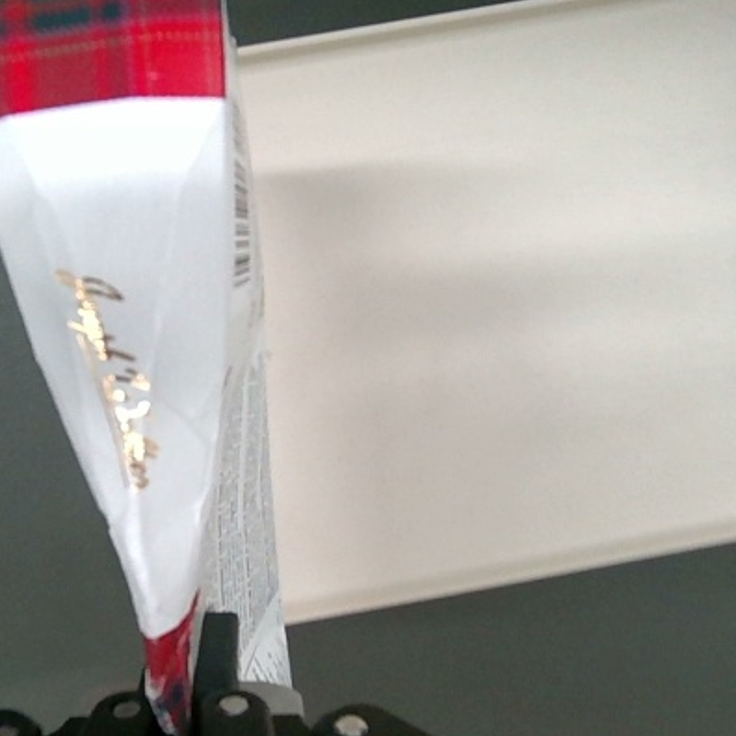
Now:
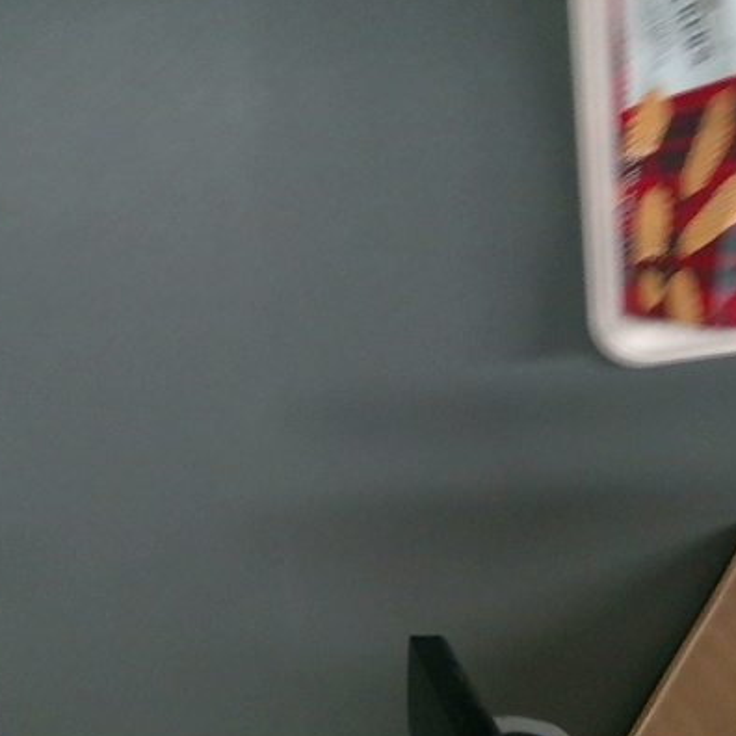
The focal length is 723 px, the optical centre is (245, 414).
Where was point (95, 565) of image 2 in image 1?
out of view
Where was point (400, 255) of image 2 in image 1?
out of view
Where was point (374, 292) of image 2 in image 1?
out of view
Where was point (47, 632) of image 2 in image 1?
out of view
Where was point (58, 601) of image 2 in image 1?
out of view
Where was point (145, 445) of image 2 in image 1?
out of view
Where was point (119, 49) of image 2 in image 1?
out of view
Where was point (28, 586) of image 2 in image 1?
out of view
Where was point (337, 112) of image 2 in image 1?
out of view
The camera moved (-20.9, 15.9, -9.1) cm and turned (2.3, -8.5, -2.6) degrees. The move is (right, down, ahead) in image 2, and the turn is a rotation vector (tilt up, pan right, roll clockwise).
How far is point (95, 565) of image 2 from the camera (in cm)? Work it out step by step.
In image 1: out of view, so can't triangulate
Depth ≈ 52.9 cm
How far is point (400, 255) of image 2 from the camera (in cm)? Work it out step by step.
In image 1: out of view, so can't triangulate
Depth ≈ 45.8 cm
